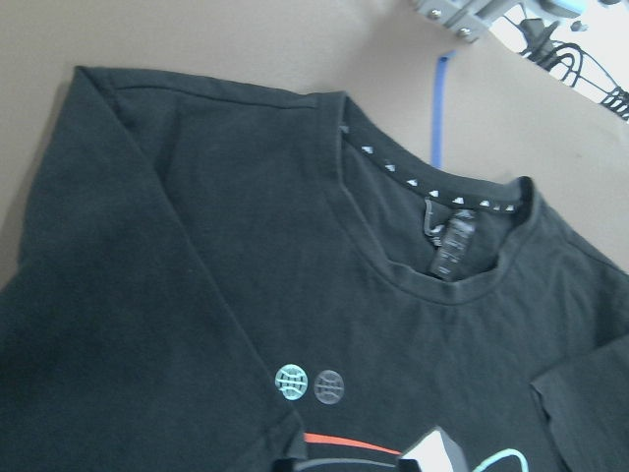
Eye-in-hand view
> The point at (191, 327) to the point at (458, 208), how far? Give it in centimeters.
20.8 centimeters or so.
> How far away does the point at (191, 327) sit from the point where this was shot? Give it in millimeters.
It's about 220 millimeters away.
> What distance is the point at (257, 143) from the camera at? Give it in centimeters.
The depth is 26.4 centimeters.
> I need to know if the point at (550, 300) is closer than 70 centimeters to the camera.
Yes.
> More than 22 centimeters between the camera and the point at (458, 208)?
Yes.
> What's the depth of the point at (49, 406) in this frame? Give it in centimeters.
Close to 18.0 centimeters.
